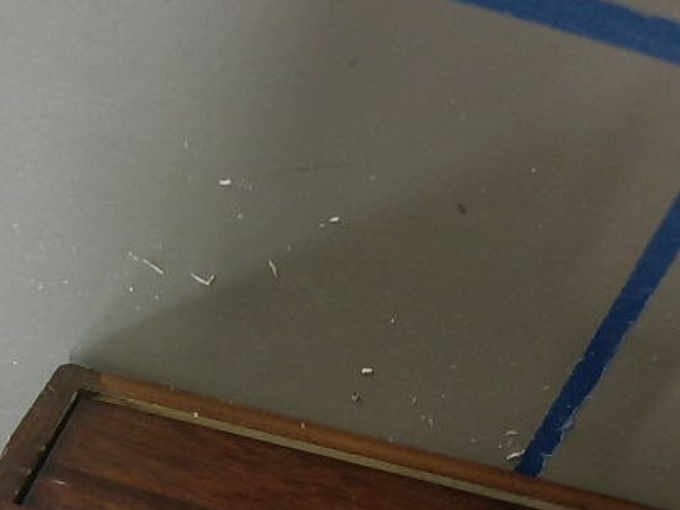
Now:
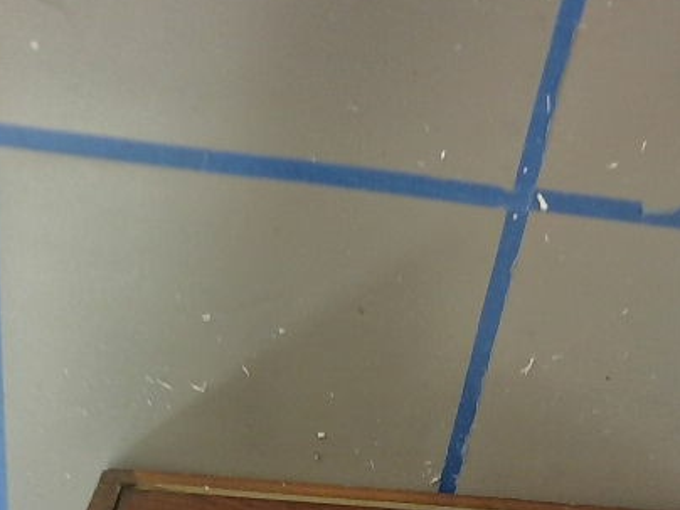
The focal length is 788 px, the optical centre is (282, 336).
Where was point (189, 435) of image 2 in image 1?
[182, 340]
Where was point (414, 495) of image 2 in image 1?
[481, 471]
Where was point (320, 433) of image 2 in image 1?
[366, 368]
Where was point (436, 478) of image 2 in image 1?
[517, 454]
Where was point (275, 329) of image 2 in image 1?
[325, 214]
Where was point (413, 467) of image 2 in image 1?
[488, 433]
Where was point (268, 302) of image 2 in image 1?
[321, 171]
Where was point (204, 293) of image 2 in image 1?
[225, 143]
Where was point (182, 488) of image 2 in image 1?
[162, 412]
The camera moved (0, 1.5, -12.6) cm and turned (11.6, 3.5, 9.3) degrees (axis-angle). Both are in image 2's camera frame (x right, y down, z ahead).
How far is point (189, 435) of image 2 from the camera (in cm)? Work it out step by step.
Match in image 1: (182, 340)
Lens distortion: small
Without the rotation = (182, 340) rotated by (-11.6, -3.5, -9.3) degrees = (145, 523)
Shift in y = 523 - 435 = 88 px
Pixels from centre = 523 - 336 = 187 px
Depth = (focal length · move down - pixels from centre · move ahead) / shift = (788 · 1.5 - 187 · (-12.6)) / 88 = (1182 - (-2356.2)) / 88 = 3538.2 / 88 = 40.2 cm
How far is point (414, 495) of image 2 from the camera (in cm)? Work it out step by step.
Match in image 1: (481, 471)
Lens distortion: small
Without the rotation = (481, 471) rotated by (-11.6, -3.5, -9.3) degrees = (473, 607)
Shift in y = 607 - 495 = 112 px
Pixels from centre = 607 - 336 = 271 px
Depth = (focal length · move down - pixels from centre · move ahead) / shift = (788 · 1.5 - 271 · (-12.6)) / 112 = (1182 - (-3414.6)) / 112 = 4596.6 / 112 = 41.0 cm
